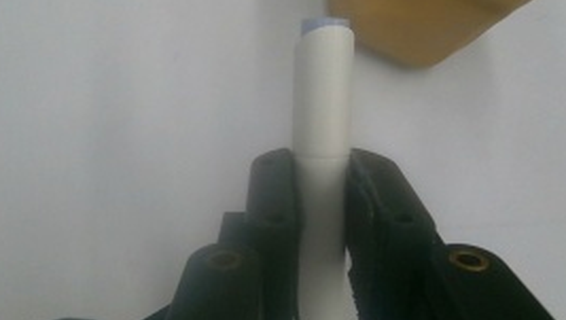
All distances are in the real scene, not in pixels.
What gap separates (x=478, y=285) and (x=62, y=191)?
132 millimetres

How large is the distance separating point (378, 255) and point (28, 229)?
0.385 ft

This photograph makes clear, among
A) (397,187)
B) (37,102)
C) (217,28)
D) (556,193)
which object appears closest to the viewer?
(397,187)

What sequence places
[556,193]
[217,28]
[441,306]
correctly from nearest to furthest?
[441,306] < [217,28] < [556,193]

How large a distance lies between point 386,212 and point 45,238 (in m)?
0.115

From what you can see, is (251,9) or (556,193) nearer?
(251,9)

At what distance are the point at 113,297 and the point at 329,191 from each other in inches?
3.44

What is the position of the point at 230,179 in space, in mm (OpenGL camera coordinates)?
(-20, -7, -173)

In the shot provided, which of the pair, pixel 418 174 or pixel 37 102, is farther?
pixel 418 174

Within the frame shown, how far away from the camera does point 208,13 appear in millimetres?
189

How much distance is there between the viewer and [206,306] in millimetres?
61

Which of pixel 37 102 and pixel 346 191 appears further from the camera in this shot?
pixel 37 102

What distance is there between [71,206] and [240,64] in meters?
0.084

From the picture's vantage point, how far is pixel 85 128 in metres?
0.159

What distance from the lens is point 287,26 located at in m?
0.201

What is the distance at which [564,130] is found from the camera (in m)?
0.254

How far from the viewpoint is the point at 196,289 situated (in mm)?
65

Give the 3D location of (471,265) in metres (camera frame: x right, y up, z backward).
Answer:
(0.030, -0.017, -0.071)

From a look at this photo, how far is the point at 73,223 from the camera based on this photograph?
14.9cm

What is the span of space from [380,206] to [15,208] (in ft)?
0.391

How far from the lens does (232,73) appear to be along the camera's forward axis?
0.608 feet

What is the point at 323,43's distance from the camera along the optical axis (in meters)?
0.098

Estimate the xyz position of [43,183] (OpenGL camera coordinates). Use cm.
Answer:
(-7.8, -0.8, -14.9)
